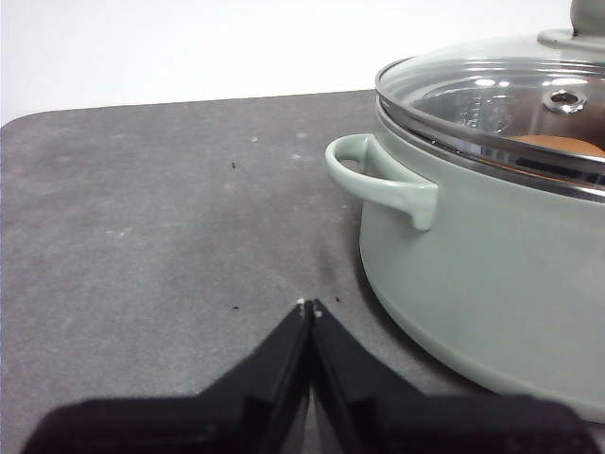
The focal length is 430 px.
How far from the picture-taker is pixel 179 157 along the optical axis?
52.9 centimetres

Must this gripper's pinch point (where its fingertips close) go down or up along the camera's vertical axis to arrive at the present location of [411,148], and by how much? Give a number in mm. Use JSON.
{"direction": "up", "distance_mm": 65}

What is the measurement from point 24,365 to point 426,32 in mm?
728

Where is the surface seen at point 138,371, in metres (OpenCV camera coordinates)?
(-0.102, 0.086, 0.258)

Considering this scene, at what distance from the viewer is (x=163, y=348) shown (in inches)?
10.71

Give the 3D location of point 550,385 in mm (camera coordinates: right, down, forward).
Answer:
(110, 72, 198)

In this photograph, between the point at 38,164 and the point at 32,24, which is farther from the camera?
the point at 32,24

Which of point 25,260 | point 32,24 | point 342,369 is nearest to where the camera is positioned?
point 342,369

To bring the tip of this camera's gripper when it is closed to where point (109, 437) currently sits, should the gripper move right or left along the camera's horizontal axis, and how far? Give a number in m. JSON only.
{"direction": "left", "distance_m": 0.024}

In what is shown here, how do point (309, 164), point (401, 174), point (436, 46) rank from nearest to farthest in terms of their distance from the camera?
point (401, 174)
point (309, 164)
point (436, 46)

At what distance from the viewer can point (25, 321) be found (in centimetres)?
29.6

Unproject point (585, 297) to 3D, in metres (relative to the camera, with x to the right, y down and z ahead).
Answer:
(0.110, 0.028, 0.172)

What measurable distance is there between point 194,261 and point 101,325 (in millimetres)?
84

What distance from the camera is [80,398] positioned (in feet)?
0.800

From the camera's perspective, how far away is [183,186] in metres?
0.463

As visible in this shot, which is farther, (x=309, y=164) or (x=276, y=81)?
(x=276, y=81)

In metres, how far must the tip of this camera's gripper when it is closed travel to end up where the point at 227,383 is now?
0.052

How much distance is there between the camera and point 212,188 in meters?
0.456

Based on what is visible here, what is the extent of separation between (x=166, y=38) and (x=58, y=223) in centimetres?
39.6

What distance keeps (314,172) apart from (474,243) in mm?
308

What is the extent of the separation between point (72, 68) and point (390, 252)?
65.1cm

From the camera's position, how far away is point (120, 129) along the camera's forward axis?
0.621 metres

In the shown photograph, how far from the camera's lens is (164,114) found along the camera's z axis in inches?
26.32

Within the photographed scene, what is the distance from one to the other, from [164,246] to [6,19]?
1.712ft

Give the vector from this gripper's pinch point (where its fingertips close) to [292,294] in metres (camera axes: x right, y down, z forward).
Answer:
(-0.012, 0.022, 0.178)

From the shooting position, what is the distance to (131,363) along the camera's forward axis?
0.862ft

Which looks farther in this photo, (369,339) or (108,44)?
(108,44)
